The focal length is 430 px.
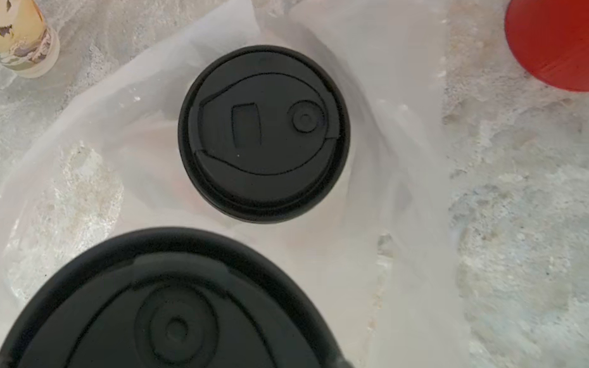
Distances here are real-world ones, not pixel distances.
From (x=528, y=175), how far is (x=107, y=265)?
1.306 ft

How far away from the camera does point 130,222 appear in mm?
376

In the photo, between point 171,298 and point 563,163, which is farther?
point 563,163

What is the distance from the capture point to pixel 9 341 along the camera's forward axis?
0.273 feet

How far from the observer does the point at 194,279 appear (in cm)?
9.6

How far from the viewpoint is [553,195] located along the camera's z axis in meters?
0.419

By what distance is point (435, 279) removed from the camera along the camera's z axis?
1.314ft

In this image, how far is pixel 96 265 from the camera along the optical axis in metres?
0.093

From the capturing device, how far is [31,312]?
0.087 meters

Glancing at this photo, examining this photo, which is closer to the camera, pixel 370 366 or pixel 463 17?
pixel 370 366

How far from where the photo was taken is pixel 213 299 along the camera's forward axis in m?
0.094

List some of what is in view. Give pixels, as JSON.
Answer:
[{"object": "open bag", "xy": [405, 78]}]

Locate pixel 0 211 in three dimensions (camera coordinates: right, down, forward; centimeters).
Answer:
(-28.4, 2.8, 36.3)

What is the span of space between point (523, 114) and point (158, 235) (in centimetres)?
40.0

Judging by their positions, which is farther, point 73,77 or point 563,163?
point 563,163

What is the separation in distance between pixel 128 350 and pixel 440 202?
34.9cm

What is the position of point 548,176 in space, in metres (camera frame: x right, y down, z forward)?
(0.199, -0.009, 0.421)

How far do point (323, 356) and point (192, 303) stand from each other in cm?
2.9
